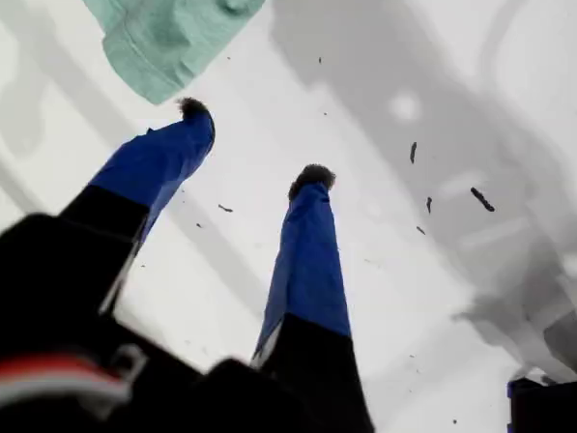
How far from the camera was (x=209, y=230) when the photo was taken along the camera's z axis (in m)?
0.292

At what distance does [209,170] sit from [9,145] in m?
0.166

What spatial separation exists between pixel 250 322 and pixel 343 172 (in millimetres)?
142

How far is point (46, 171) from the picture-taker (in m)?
0.331

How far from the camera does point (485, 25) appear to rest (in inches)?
6.72

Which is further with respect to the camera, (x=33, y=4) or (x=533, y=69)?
(x=33, y=4)

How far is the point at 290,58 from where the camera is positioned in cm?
21.0

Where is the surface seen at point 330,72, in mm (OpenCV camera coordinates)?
(18, -63, 206)

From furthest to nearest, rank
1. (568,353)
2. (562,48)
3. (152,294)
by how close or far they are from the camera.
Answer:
(152,294) → (568,353) → (562,48)

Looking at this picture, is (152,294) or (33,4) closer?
(33,4)

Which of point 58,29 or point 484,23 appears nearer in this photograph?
point 484,23

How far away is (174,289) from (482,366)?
20.6cm

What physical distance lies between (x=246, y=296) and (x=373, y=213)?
4.58 inches

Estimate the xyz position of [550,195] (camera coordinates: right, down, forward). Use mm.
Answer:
(106, -8, 192)

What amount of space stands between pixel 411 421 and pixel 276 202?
16.9 cm

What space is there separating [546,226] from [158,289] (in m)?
0.257

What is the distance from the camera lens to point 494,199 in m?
0.203

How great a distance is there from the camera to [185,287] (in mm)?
334

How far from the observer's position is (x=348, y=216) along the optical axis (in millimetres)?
241

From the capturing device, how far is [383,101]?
0.202 meters

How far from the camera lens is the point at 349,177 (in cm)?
22.9

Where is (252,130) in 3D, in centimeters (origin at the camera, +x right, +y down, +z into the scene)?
(-1.8, -4.3, 23.8)

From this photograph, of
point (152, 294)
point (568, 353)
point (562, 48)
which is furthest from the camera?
point (152, 294)
